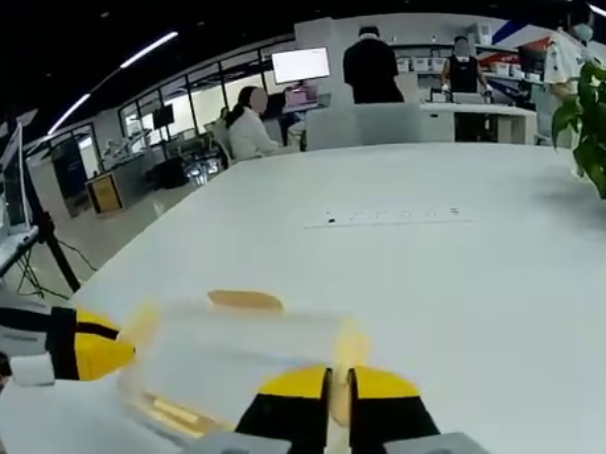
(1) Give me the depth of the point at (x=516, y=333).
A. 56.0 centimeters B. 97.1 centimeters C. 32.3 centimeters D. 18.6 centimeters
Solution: D
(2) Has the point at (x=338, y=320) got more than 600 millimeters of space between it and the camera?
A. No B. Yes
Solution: A
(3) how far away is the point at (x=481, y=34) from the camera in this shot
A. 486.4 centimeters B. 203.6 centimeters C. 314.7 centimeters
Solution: C
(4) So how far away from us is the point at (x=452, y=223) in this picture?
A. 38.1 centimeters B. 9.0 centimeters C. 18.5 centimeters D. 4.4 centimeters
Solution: A
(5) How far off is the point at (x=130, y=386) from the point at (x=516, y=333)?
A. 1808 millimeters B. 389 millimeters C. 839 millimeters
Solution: B
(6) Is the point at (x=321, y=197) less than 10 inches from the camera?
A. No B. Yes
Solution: A
